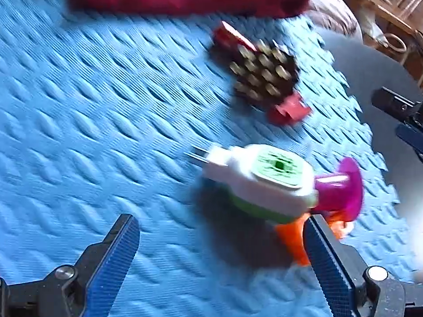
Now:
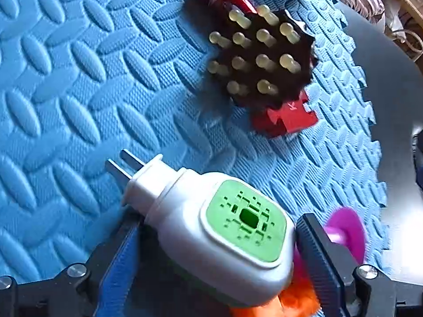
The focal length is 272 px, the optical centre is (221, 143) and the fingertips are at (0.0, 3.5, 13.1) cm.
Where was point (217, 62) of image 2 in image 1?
[240, 82]
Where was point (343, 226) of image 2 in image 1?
[347, 171]
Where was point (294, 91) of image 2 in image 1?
[291, 91]
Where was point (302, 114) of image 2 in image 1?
[300, 108]
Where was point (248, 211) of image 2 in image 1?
[277, 161]
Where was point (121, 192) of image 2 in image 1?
[199, 166]
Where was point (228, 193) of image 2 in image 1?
[263, 154]
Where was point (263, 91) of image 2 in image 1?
[272, 93]
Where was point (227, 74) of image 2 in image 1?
[248, 89]
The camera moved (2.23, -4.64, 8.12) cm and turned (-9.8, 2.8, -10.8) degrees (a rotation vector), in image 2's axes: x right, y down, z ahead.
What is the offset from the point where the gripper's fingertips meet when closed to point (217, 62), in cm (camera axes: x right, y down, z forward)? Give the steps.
Match in image 1: (240, 82)
Lens distortion: small
Corrected for the turn = (240, 82) rotated by (9.8, -2.8, 10.8) degrees = (244, 35)
Shift in x = 244 - 217 = 27 px
Pixels from centre = 244 - 221 = 23 px
Depth = (focal length × move right - pixels from centre × move ahead) / shift = (272 × 2.23 - 23 × 8.12) / 27 = (606.56 - 186.76) / 27 = 419.8 / 27 = 15.5 cm
Right of the camera ≈ -0.2 cm
Down from the camera ≈ -4.8 cm
Offset = (right, down, depth) - fingertips = (-0.2, -4.8, 15.5) - (0.0, 3.5, 13.1) = (-0.2, -8.3, 2.4) cm
Between the fingers? no
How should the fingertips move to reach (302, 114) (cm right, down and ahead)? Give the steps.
Match in image 1: (300, 108)
Lens distortion: small
Corrected for the turn = (300, 108) rotated by (9.8, -2.8, 10.8) degrees = (298, 75)
Shift in y = 75 - 114 = -39 px
Pixels from centre = 75 - 143 = -68 px
Depth = (focal length × move down - pixels from centre × move ahead) / shift = (272 × (-4.64) - (-68) × 8.12) / (-39) = (-1262.08 - (-552.16)) / (-39) = -709.92 / (-39) = 18.2 cm
Right of the camera ≈ 5.7 cm
Down from the camera ≈ -2.0 cm
Offset = (right, down, depth) - fingertips = (5.7, -2.0, 18.2) - (0.0, 3.5, 13.1) = (5.7, -5.5, 5.1) cm
Between the fingers? no
